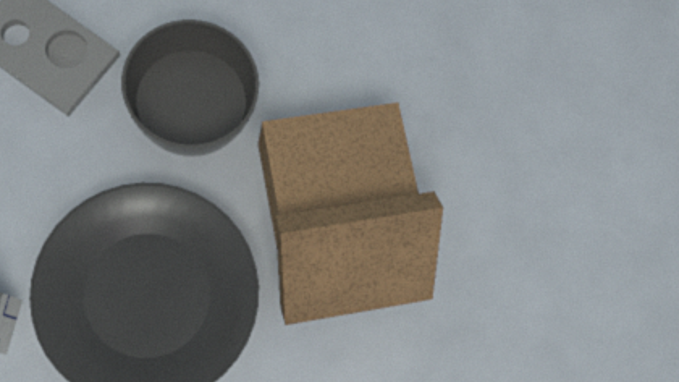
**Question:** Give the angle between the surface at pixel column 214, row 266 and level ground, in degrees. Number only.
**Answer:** 25

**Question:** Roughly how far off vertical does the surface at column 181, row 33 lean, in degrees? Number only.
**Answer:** 7

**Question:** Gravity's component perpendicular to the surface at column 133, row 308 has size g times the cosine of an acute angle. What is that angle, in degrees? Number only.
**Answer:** 0

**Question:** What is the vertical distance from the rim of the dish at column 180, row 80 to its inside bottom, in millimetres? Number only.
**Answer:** 37

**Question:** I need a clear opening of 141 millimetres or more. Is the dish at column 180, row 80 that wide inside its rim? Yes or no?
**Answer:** No

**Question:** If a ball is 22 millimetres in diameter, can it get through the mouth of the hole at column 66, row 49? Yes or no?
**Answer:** Yes

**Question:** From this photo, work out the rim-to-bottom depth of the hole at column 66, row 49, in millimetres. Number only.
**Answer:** 8

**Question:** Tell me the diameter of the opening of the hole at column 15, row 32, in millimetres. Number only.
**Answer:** 22

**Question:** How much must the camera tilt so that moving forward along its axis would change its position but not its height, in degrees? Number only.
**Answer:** 72

